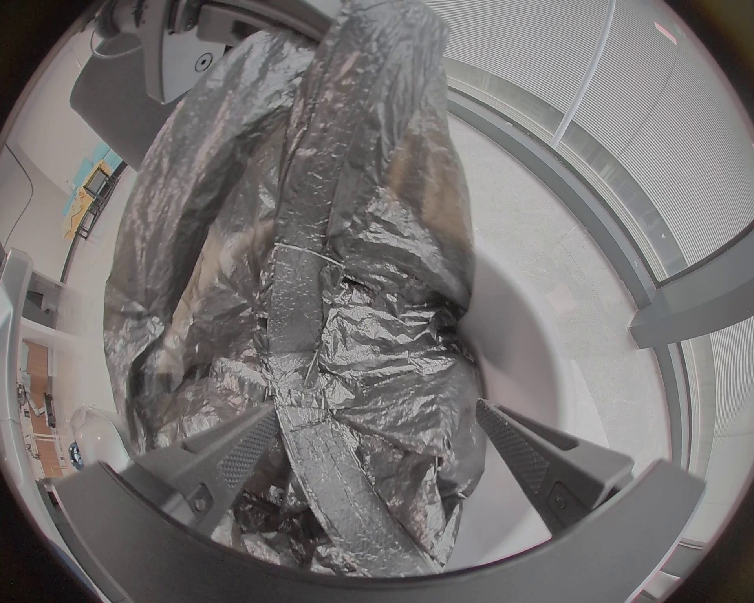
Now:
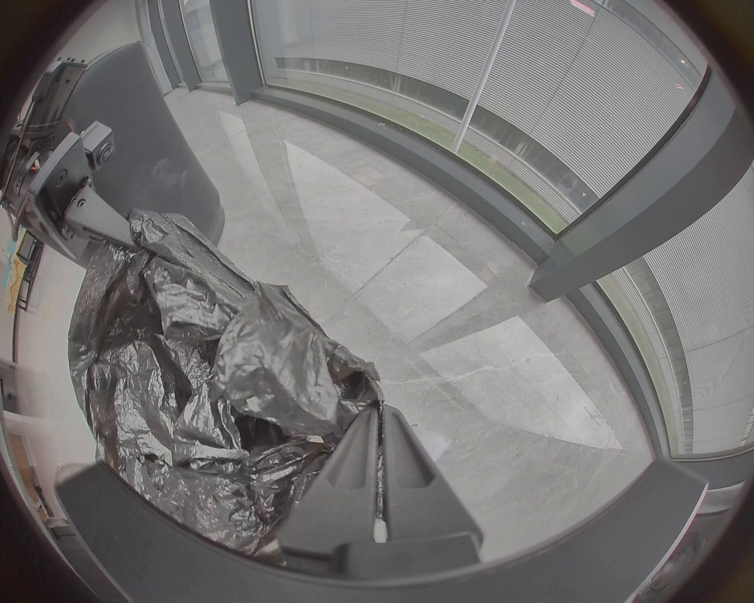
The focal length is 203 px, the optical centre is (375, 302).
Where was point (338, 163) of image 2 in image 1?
[464, 154]
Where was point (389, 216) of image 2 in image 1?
[519, 223]
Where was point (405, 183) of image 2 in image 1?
[532, 191]
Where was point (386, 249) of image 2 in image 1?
[515, 257]
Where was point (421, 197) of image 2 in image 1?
[547, 210]
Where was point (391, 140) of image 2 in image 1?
[519, 143]
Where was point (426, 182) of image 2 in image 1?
[551, 195]
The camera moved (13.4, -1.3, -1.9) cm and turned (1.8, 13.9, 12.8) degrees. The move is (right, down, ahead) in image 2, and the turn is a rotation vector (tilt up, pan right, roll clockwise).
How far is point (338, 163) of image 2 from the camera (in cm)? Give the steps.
Match in image 1: (464, 154)
Lens distortion: too large to triangulate
Depth by eye: about 48.8 cm
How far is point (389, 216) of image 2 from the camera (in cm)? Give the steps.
Match in image 1: (519, 223)
Lens distortion: too large to triangulate
Depth by eye: about 44.0 cm
